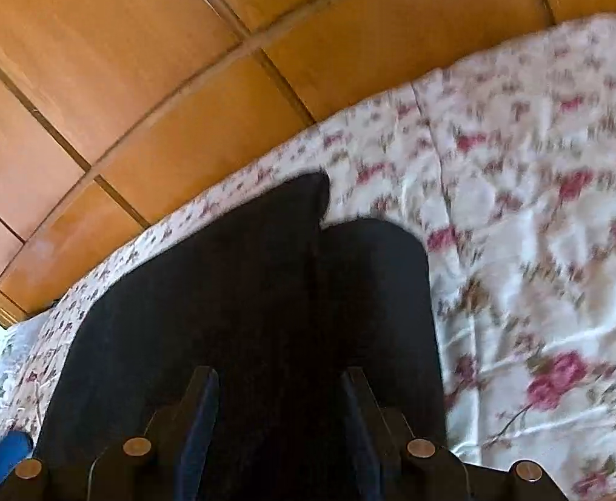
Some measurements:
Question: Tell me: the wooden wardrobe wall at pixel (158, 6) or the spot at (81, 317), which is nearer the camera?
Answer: wooden wardrobe wall at pixel (158, 6)

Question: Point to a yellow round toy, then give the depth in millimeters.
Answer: not in the image

